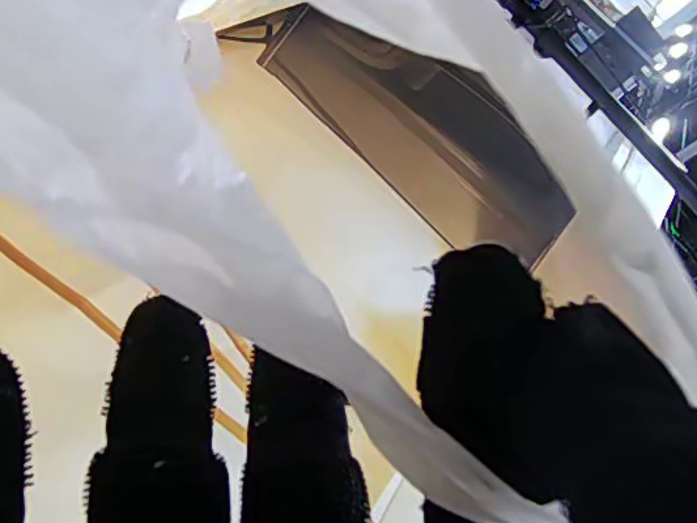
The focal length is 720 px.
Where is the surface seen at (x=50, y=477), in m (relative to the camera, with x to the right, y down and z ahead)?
(-0.186, 0.135, 0.439)

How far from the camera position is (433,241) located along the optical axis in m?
0.762

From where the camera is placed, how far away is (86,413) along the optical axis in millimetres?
481

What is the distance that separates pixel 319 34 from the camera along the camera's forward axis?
872mm

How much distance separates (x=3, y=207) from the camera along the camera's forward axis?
0.542 metres

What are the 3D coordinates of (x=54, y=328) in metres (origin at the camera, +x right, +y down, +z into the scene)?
(-0.210, 0.048, 0.506)

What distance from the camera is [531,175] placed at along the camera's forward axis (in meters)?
0.946

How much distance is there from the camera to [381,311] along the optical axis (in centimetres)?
66.3

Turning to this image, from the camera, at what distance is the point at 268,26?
2.718ft

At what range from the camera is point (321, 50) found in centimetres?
84.4

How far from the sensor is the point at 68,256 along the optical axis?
0.551m

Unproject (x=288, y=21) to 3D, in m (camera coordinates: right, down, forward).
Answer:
(-0.072, -0.284, 0.855)
